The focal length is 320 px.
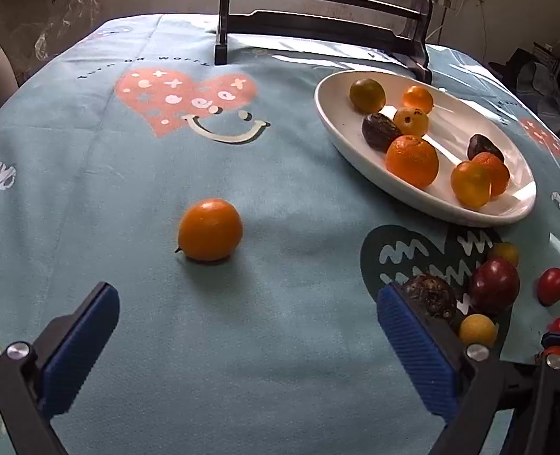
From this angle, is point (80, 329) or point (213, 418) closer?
point (80, 329)

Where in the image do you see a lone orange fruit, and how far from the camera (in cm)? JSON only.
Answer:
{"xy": [210, 230], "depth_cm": 17.7}

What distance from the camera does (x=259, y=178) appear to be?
0.24 metres

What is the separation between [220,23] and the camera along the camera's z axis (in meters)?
0.38

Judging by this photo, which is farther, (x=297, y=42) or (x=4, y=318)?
(x=297, y=42)

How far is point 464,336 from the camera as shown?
16.7cm

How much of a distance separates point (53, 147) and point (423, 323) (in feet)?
0.92

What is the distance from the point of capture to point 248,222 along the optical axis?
8.41 inches

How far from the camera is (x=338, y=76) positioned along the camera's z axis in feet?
1.09

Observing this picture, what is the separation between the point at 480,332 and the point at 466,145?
25.4cm

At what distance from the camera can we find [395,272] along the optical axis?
0.684ft

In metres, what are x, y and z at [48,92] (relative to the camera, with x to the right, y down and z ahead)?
(-0.252, -0.144, 0.262)

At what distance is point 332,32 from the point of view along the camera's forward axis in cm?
44.7

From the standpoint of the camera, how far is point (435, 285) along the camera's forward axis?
178 mm

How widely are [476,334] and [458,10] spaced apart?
1.33m

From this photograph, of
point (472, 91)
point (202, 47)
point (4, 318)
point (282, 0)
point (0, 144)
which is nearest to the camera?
point (4, 318)

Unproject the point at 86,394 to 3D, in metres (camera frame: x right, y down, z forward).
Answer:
(-0.092, 0.087, 0.123)

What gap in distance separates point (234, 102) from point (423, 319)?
0.932 ft
